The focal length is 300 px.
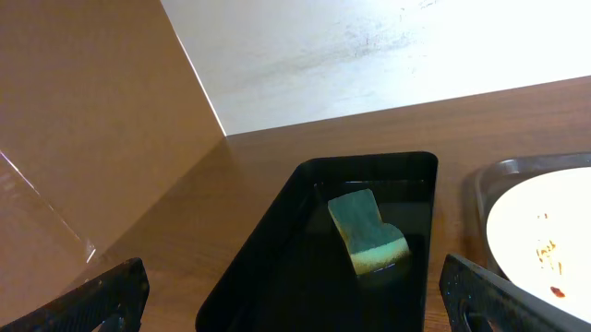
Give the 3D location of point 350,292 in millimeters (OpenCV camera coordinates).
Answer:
(51, 120, 283)

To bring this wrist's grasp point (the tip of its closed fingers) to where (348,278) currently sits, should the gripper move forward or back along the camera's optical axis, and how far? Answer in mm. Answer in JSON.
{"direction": "forward", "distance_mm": 203}

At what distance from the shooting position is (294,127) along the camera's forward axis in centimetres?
69.9

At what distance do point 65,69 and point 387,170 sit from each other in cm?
52.8

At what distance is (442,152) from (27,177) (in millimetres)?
593

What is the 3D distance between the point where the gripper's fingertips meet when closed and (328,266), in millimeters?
238

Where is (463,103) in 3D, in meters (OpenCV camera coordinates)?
(0.292, -0.111, 0.524)

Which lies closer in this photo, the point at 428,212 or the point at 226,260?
the point at 428,212

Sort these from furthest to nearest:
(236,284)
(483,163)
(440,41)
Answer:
(440,41), (483,163), (236,284)

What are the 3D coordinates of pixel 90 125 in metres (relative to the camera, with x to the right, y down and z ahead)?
(-0.352, -0.070, 0.506)

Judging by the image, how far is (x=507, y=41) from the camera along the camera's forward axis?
0.479 metres

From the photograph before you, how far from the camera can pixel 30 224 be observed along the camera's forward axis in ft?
1.382

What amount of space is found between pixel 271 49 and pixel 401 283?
0.526m

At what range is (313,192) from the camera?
1.456ft

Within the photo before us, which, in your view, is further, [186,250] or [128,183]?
[128,183]

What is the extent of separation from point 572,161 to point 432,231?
17.3 centimetres

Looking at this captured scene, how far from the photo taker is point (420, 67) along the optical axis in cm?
54.7

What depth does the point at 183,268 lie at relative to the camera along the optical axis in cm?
39.8

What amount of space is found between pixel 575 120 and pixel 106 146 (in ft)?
2.338

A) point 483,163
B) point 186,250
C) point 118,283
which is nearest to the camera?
point 118,283

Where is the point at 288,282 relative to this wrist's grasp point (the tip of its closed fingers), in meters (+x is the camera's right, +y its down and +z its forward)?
(-0.008, 0.090, 0.224)

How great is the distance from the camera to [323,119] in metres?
0.683

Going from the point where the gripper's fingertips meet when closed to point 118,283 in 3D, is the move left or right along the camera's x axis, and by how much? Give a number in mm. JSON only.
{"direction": "left", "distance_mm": 47}

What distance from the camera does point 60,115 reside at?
46.8 cm

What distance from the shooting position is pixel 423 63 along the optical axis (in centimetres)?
54.2

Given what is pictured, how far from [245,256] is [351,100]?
16.84 inches

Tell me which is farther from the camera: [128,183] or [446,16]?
[128,183]
